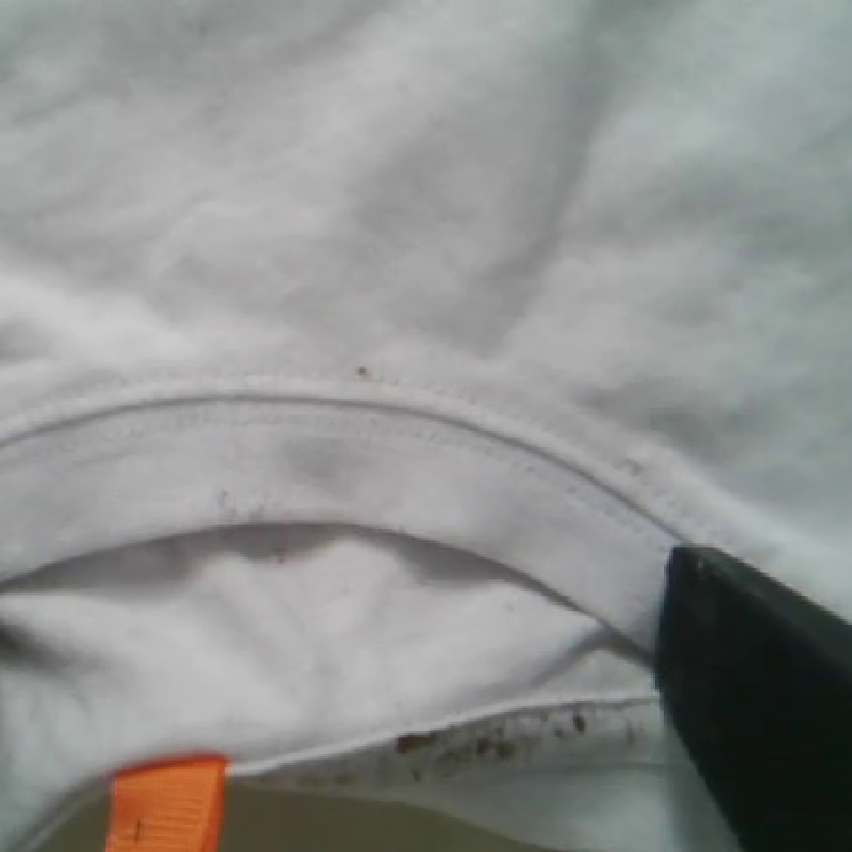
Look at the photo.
Which way in the onboard image, up or down, gets the tool pointing at the orange tag? Tell me briefly. Answer: It's down.
What lateral and vertical jog brings the TCP onto the line toward the white T-shirt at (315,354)? Tell me briefly. Answer: About 0 millimetres to the left and 30 millimetres up.
Tell me the sideways distance I'd have to cover to line up with the orange tag. Tell me briefly. Answer: 20 millimetres to the left, approximately.
What depth would a depth sensor at the camera report for the white T-shirt? Tell me briefly. Answer: Somewhere near 131 millimetres.
